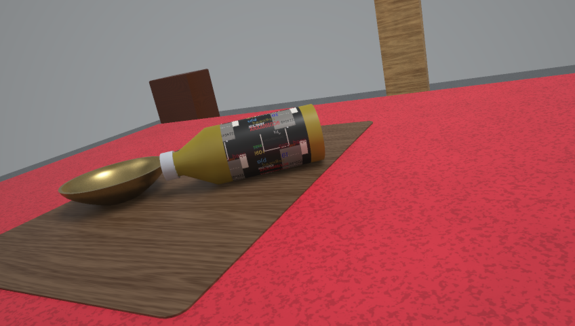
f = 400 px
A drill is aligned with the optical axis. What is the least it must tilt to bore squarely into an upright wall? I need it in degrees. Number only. 16
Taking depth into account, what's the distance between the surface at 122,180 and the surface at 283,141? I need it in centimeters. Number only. 22
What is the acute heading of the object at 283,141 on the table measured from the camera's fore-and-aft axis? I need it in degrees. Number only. 85
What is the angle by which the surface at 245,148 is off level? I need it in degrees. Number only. 77
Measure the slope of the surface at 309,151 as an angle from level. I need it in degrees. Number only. 68
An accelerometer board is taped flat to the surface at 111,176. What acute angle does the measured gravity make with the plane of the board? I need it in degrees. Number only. 48
